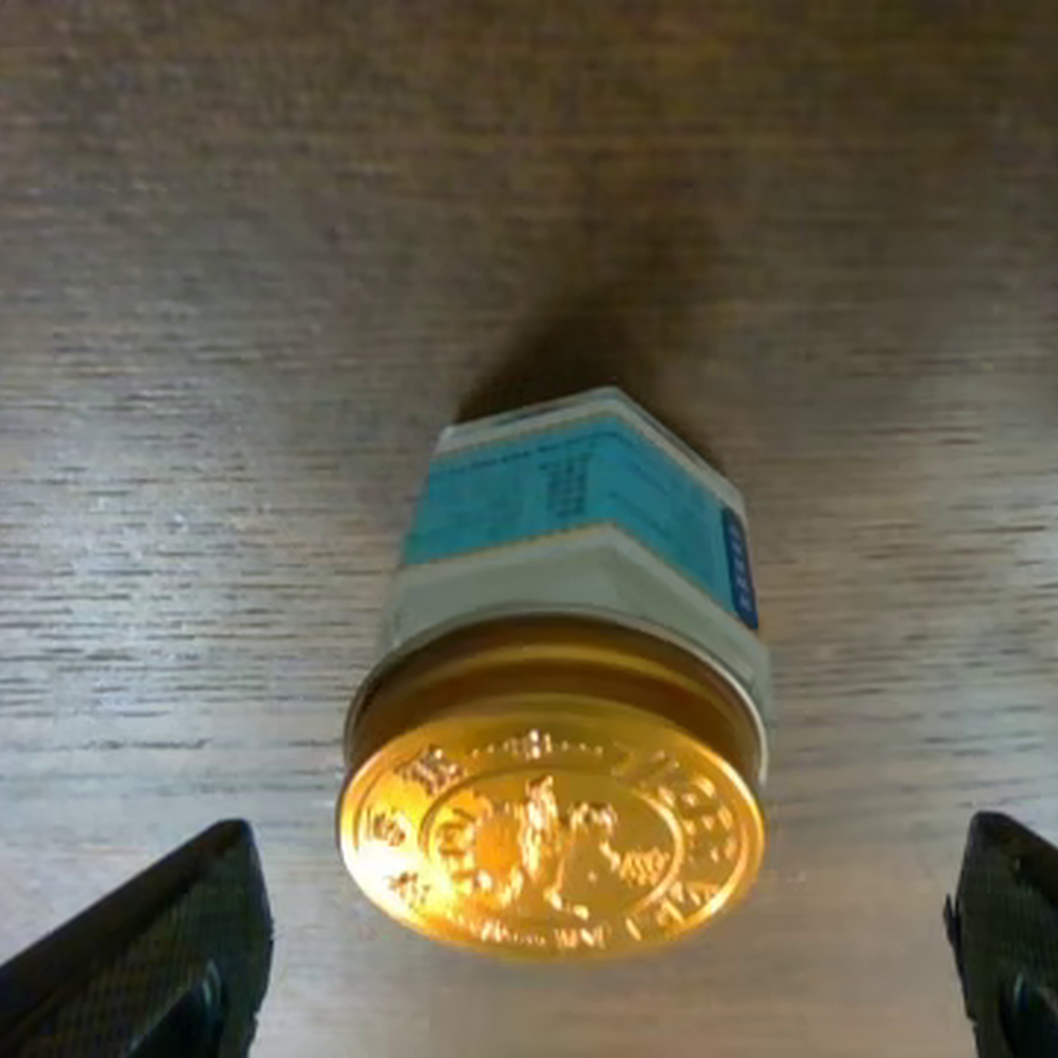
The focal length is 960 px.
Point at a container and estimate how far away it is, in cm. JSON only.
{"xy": [553, 733], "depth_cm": 7.9}
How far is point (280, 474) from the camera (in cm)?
12.6
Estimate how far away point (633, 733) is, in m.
0.079
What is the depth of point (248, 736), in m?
0.155
